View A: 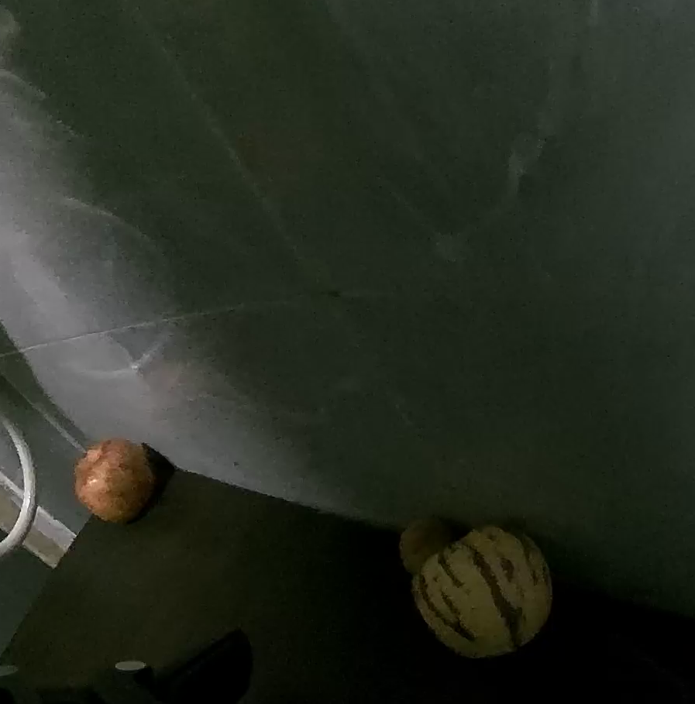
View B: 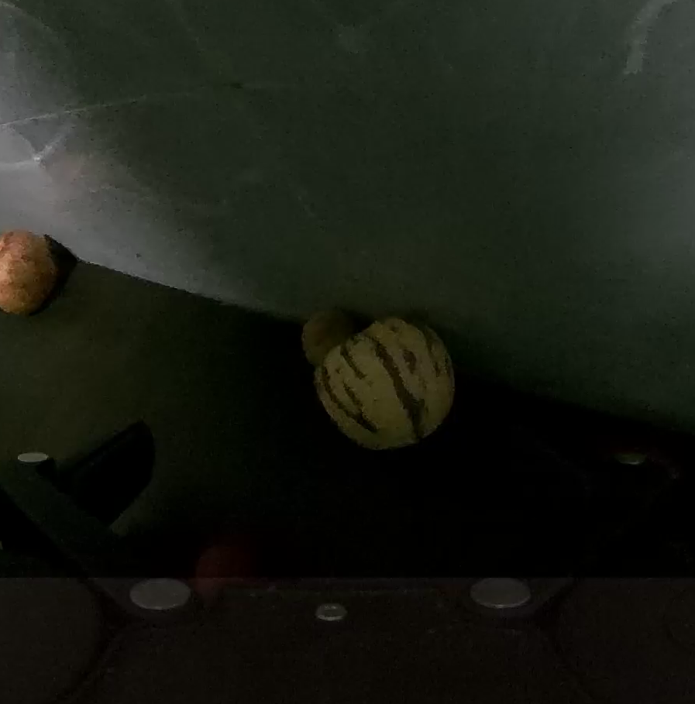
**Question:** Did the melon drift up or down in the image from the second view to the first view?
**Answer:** down

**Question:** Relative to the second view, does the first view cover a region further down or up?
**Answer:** up

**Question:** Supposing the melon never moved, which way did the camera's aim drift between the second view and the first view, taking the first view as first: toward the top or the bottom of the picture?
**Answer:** the bottom

